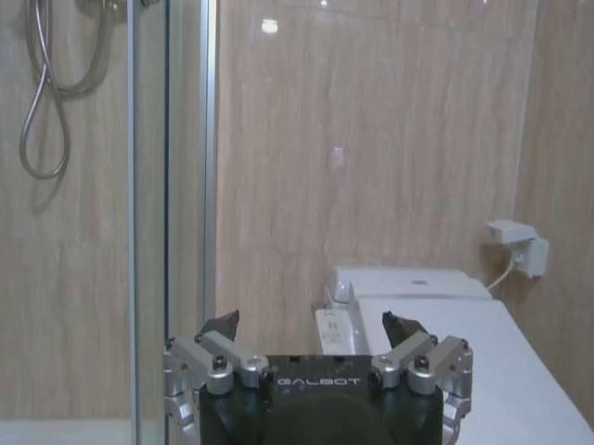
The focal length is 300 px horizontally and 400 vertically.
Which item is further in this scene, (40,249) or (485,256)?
(485,256)

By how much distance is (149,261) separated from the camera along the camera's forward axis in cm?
58.0

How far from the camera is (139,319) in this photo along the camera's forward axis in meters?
0.577

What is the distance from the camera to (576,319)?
2.815 feet

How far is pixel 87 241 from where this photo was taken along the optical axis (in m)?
0.926

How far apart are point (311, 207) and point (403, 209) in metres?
0.320

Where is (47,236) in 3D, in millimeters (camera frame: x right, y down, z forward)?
(-777, 18, 913)

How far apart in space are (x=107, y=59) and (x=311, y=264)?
792 millimetres

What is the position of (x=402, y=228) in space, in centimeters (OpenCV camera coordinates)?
(35.2, -0.1, 104.3)

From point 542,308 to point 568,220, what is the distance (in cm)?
22.7

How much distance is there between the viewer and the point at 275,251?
1.002 m

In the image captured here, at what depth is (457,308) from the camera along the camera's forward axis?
0.738 m

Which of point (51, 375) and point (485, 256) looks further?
point (485, 256)

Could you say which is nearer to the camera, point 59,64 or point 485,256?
point 59,64

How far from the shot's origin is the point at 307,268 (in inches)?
40.02

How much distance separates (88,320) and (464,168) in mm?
1299

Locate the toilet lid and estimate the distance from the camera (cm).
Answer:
[483, 372], 60.1 cm

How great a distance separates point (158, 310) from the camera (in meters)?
0.596
